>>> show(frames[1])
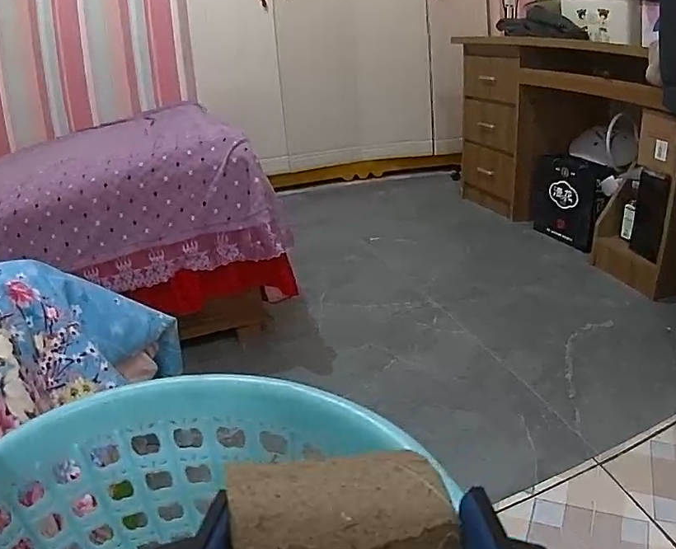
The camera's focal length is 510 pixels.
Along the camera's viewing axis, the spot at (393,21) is 236.3 centimetres out.
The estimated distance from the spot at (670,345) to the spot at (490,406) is 56.6 centimetres.
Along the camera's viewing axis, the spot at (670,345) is 107.8 centimetres out.
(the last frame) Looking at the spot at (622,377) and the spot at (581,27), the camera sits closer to the spot at (622,377).
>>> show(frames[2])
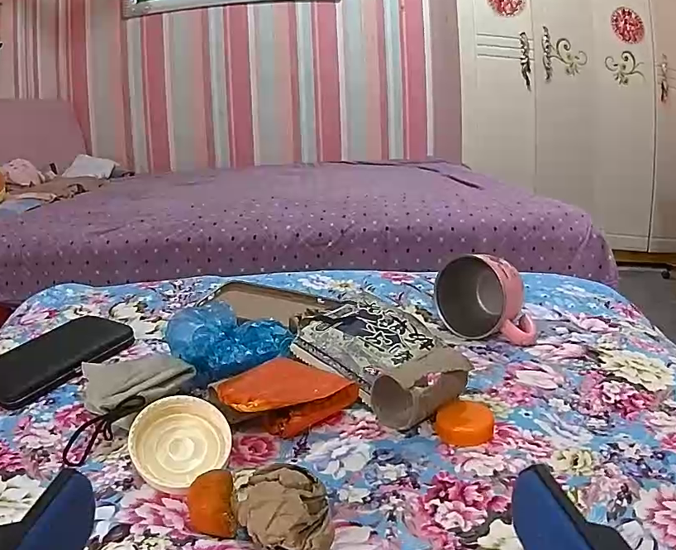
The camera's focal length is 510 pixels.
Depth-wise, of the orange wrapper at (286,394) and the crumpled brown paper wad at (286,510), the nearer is the crumpled brown paper wad.
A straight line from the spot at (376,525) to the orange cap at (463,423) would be 9.7 centimetres long.
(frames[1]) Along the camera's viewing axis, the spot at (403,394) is 100.0 centimetres out.
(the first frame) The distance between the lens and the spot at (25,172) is 117.0 centimetres.
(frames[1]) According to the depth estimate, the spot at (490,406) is 94.3 centimetres from the camera.
